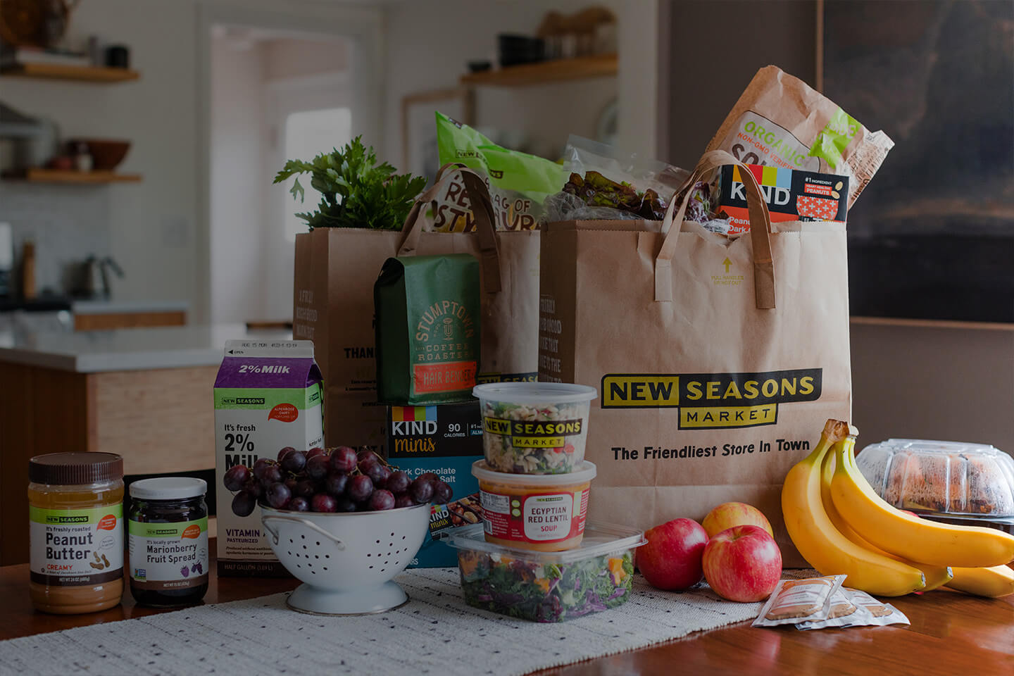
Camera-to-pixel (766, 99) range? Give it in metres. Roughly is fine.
I'd estimate 1.6 m.

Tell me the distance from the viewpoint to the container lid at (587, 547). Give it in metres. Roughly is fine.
Its depth is about 1.3 m.

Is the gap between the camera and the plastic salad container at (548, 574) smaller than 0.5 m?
Nope

